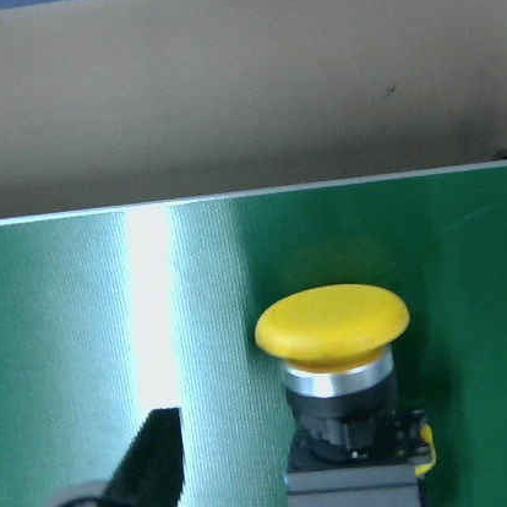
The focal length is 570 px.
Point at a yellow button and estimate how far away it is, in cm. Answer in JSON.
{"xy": [333, 328], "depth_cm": 14.5}
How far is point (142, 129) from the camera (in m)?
0.24
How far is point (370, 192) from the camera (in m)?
0.16
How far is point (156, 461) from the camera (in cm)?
12.3
